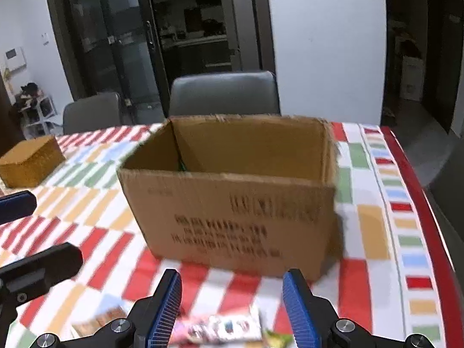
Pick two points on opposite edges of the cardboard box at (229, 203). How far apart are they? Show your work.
Real size: about 20.5 cm
Edge pixels: (225, 269), (236, 114)
Size in pixels = sqrt((236 - 225)^2 + (269 - 114)^2) = 155 px
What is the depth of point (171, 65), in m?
3.113
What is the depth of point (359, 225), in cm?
35.9
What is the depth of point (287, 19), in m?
1.053
